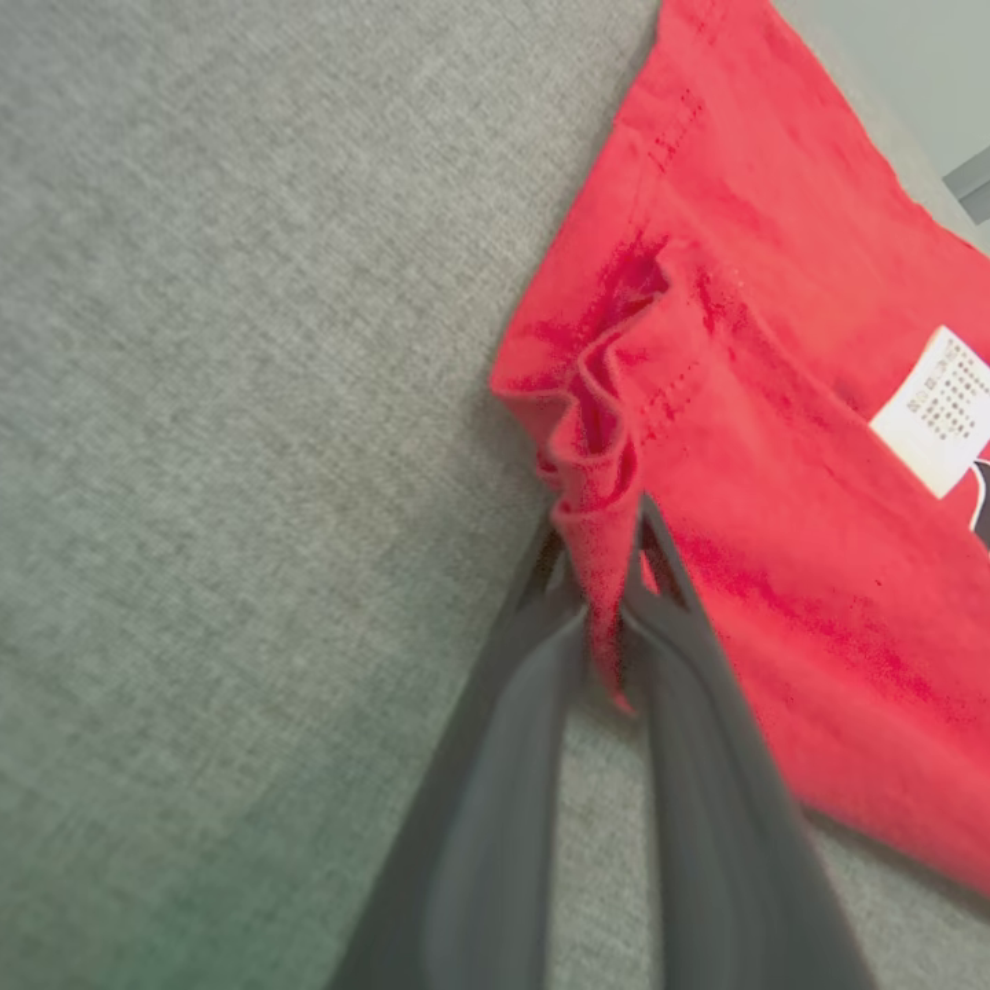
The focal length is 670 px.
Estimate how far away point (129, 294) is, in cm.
8.8
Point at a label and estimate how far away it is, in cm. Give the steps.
Pixel: (943, 410)
Endpoints: (905, 461), (982, 359)
Apparent size = sqrt((982 - 905)^2 + (461 - 359)^2) = 128 px
True size ≈ 2.9 cm
Depth = focal length * true size / apparent size = 670 * 2.9 / 128 = 15.2 cm
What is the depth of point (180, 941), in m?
0.078
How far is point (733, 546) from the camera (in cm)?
12.4
